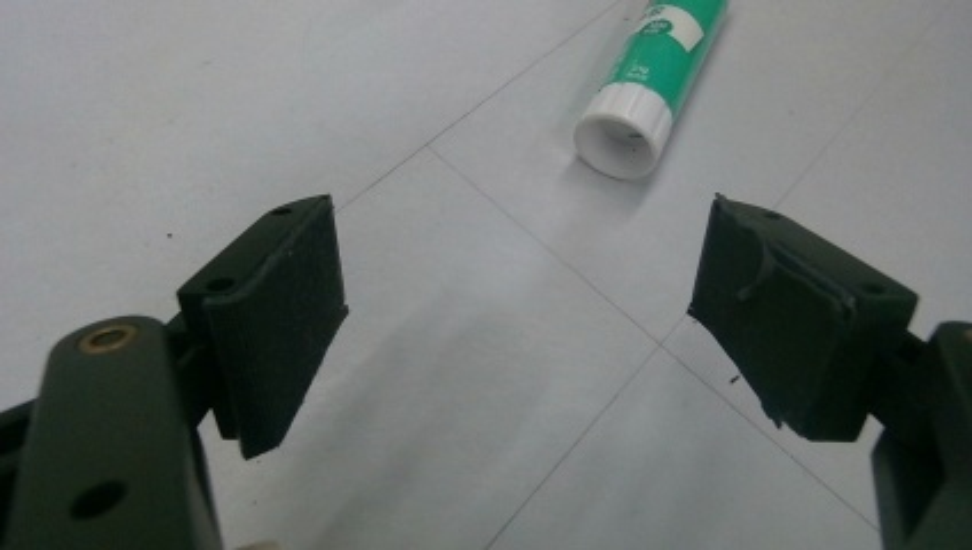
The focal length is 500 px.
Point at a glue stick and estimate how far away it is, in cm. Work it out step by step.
Position in the image: (649, 88)
Edge pixels: (615, 65), (686, 97)
Apparent size = sqrt((686 - 615)^2 + (97 - 65)^2) = 78 px
Physical size ≈ 2.3 cm
Distance = focal length * physical size / apparent size = 500 * 2.3 / 78 = 14.7 cm
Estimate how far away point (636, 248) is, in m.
0.145
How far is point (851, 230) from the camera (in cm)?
15.0
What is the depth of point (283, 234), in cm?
8.6
